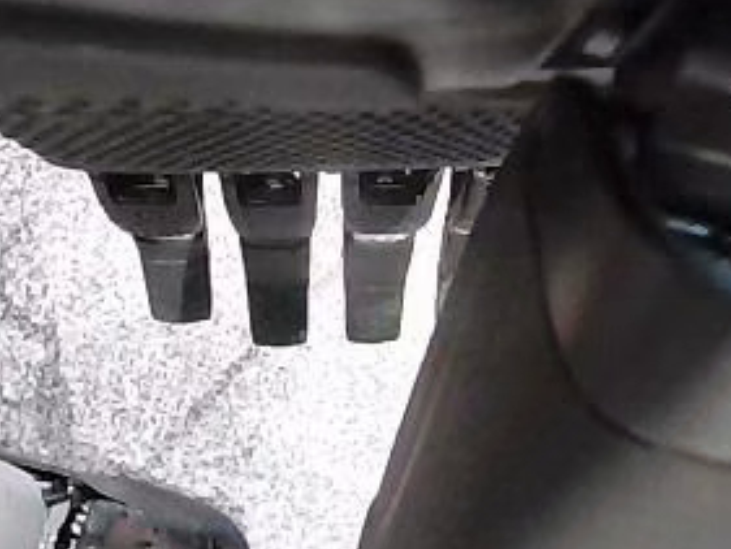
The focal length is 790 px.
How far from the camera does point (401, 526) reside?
6.8 cm

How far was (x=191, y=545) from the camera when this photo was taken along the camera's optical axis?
1.465 ft

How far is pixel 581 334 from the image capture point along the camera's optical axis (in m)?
0.05

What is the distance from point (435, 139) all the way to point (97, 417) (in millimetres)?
433

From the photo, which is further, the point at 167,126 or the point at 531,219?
the point at 167,126

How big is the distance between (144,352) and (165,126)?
1.404 ft

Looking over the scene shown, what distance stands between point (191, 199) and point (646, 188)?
9.9 centimetres

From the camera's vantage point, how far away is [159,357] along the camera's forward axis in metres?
0.49

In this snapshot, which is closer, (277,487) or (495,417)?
(495,417)

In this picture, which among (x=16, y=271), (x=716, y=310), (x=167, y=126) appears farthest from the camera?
(x=16, y=271)

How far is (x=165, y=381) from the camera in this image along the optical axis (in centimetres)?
49.0

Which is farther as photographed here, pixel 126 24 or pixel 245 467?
pixel 245 467

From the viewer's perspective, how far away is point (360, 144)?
0.09 meters

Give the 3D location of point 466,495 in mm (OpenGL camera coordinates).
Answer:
(8, -17, -60)

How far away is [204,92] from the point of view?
66mm

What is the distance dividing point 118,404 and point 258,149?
0.42m

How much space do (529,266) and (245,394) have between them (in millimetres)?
463

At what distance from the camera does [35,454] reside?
1.492ft

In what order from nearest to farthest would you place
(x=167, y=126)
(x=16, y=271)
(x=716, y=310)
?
(x=716, y=310) → (x=167, y=126) → (x=16, y=271)

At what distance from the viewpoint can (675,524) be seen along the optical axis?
54 millimetres

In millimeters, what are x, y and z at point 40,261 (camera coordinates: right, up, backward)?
(-203, 7, -486)

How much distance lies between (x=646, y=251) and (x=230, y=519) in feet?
1.53

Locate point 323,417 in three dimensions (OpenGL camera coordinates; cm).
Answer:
(-2.8, -9.6, -51.5)
